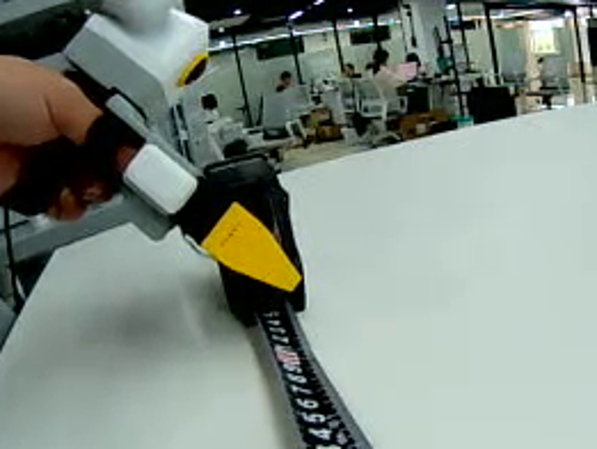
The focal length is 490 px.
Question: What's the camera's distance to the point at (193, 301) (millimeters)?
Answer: 318 millimeters

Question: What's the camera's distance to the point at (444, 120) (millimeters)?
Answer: 4350 millimeters

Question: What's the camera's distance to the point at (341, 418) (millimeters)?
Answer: 150 millimeters

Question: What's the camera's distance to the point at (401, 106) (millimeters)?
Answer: 4848 millimeters

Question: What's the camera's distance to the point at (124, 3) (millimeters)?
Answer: 235 millimeters

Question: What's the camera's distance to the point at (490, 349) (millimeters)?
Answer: 186 millimeters

